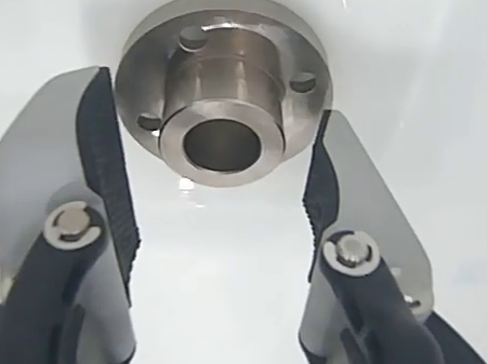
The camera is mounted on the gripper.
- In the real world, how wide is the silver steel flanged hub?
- 52 mm
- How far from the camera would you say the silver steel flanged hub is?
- 121 mm
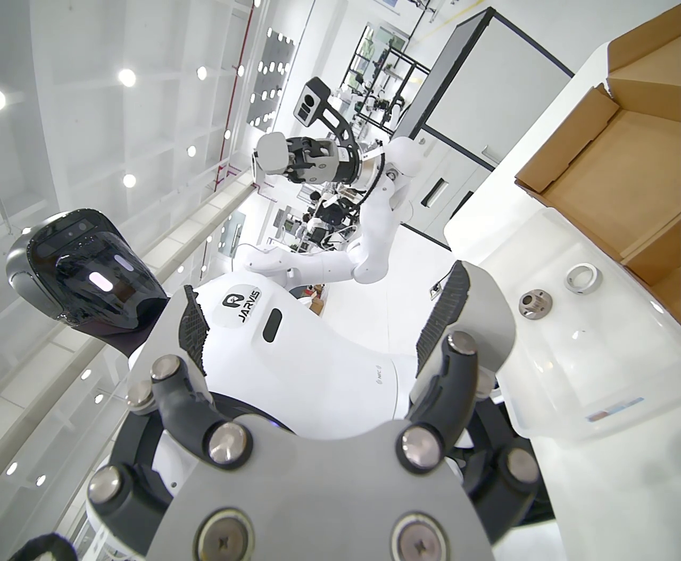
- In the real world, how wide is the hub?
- 55 mm
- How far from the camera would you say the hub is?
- 421 mm
